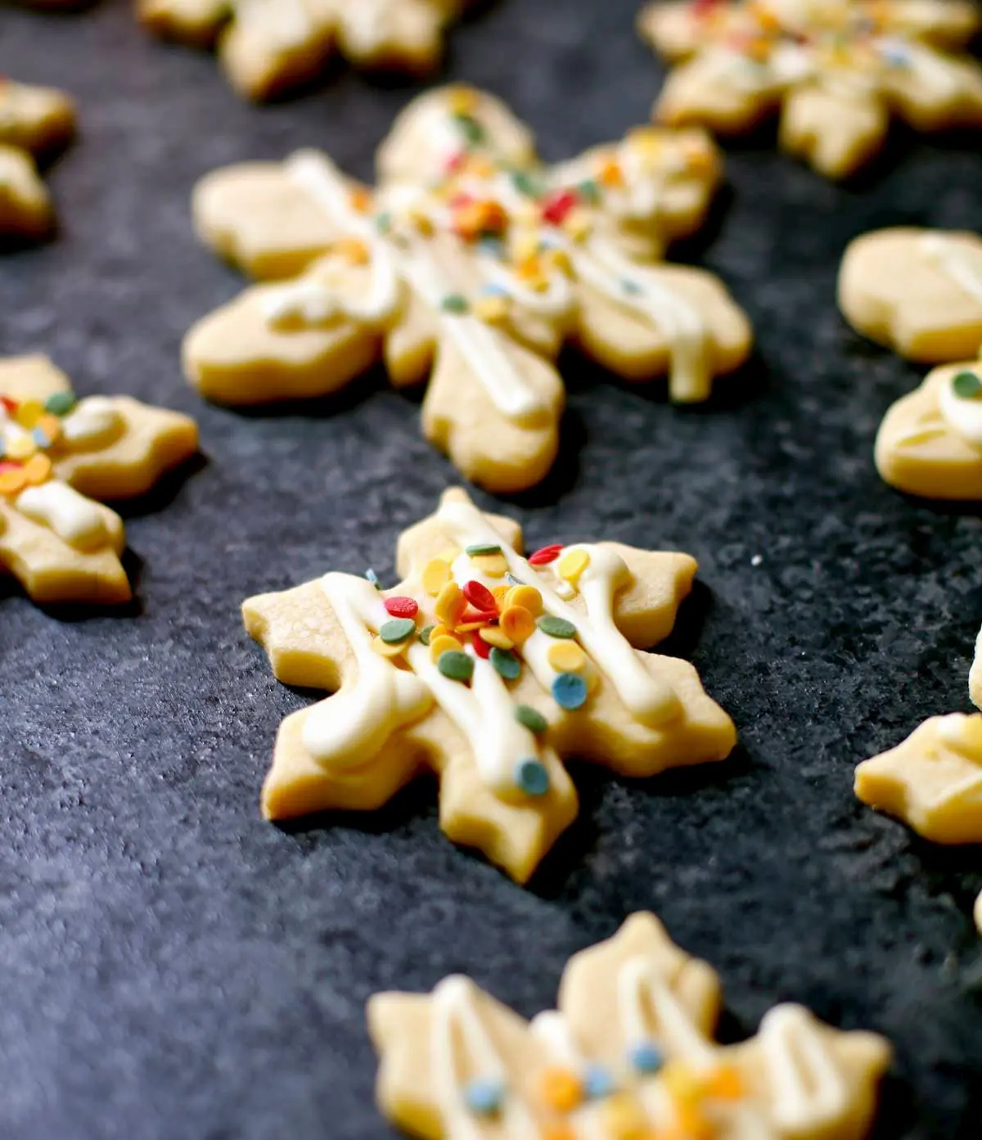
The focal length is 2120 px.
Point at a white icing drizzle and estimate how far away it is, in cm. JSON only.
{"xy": [425, 286], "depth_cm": 30.6}
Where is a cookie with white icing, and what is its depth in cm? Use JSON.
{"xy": [466, 279], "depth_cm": 30.9}
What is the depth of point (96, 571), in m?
0.277
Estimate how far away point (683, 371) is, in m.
0.304
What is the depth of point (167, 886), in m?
0.255
